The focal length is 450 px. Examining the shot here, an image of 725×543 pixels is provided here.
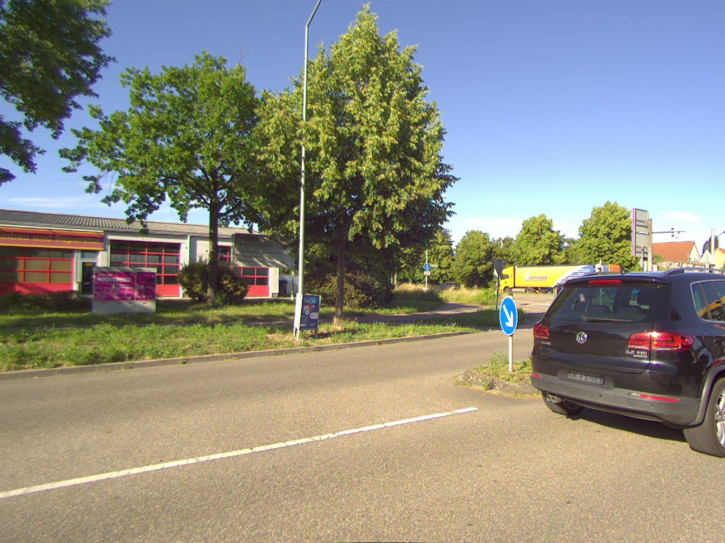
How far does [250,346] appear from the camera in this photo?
10.4m

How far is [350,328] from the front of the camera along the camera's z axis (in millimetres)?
13080

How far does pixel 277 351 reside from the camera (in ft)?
34.1

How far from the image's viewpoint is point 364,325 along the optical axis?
13.9 meters

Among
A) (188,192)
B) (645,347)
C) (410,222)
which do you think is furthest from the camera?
(188,192)

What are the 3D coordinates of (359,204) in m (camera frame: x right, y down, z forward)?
(-0.07, -1.95, 13.63)

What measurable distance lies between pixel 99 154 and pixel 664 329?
1904 cm

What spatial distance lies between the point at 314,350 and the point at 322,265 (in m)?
13.1

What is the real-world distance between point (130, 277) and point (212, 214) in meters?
4.33

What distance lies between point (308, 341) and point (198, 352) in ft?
8.87

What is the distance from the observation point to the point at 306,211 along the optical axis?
541 inches

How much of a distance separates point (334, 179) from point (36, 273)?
22.8 metres

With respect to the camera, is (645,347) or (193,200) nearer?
(645,347)

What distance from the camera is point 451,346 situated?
1104 centimetres

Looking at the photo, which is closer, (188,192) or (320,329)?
(320,329)

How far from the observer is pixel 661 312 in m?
3.90

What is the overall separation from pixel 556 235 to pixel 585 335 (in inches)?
2744

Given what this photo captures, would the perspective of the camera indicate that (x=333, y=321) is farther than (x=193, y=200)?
No

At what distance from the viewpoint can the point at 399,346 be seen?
36.0 ft

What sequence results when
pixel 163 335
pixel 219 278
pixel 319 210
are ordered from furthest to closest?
pixel 219 278 > pixel 319 210 > pixel 163 335

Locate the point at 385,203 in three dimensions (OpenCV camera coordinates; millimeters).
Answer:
(639, -1757, 11964)

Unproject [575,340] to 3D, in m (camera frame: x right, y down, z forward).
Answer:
(2.12, 0.66, 4.35)

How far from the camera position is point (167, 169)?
19832mm
